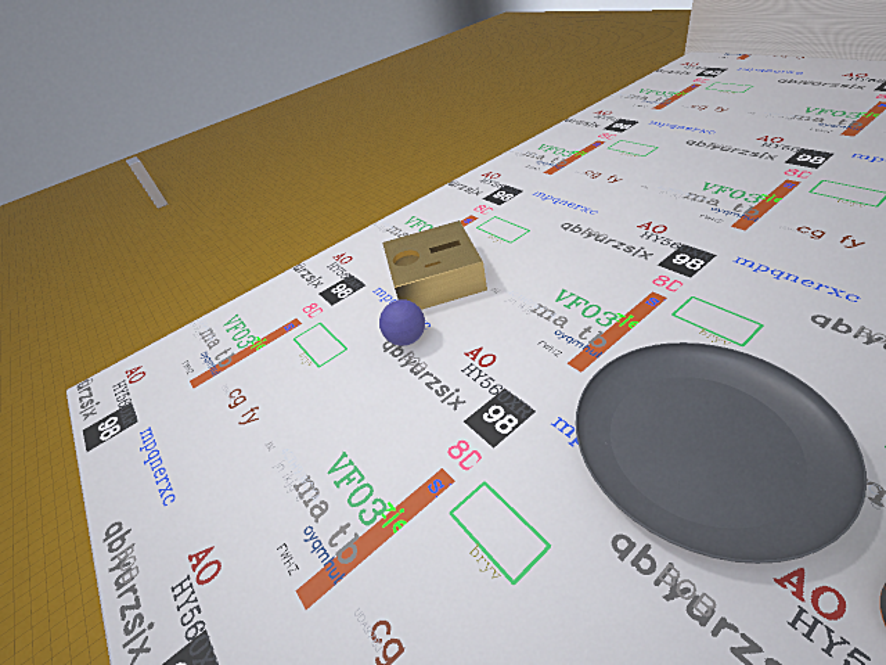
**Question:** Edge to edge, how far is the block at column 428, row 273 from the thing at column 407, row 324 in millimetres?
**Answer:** 15

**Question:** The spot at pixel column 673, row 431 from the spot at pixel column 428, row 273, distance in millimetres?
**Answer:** 235

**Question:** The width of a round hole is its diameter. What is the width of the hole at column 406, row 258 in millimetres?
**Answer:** 27

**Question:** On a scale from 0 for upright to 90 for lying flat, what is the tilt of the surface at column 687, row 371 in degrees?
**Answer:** 75

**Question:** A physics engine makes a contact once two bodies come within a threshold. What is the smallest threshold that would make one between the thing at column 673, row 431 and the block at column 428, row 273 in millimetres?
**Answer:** 146

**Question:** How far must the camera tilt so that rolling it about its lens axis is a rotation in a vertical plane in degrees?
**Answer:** 42

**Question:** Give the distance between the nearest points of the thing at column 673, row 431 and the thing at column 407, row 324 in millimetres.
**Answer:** 142

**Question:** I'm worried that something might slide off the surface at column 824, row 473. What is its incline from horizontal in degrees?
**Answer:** 18

